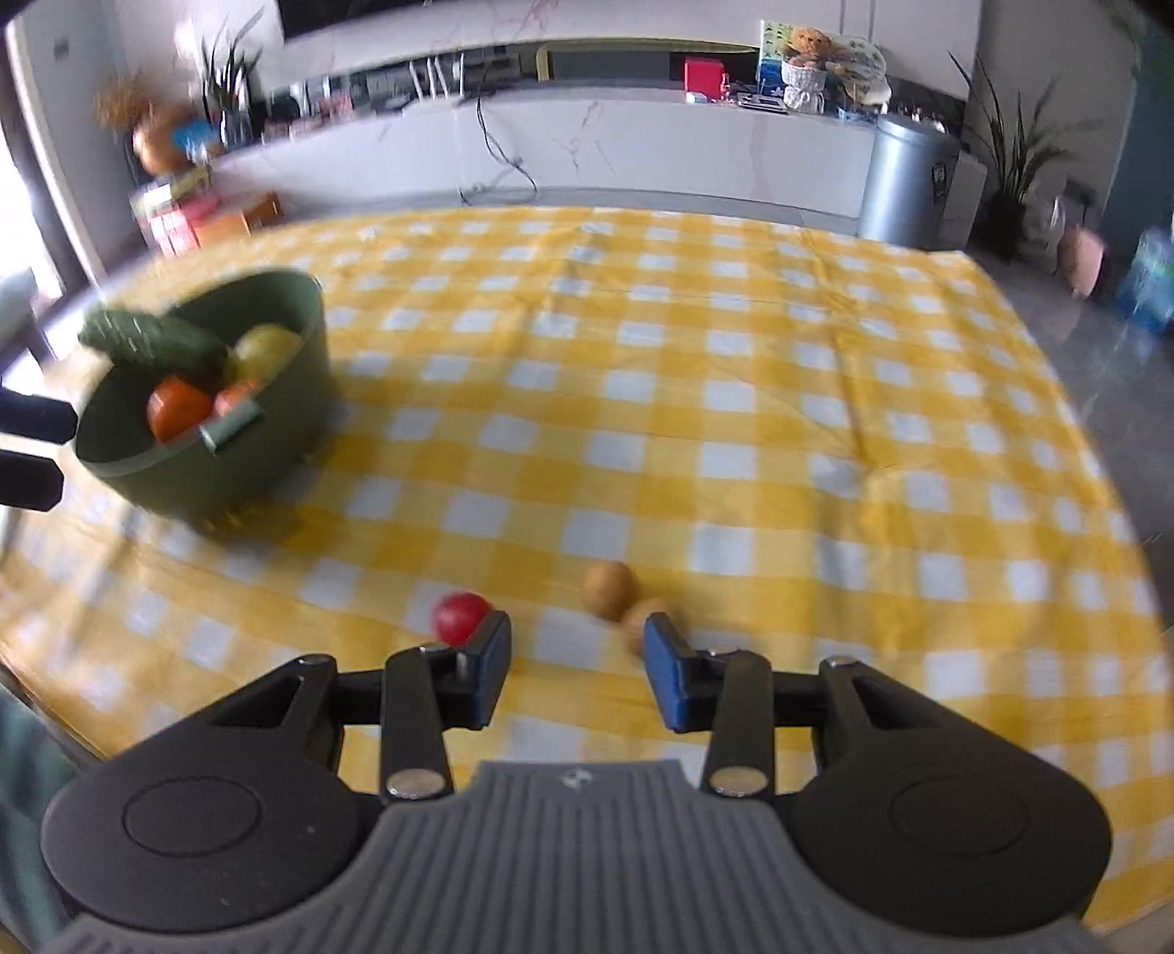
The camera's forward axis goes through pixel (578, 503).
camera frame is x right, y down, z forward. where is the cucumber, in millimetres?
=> (-253, -92, 261)
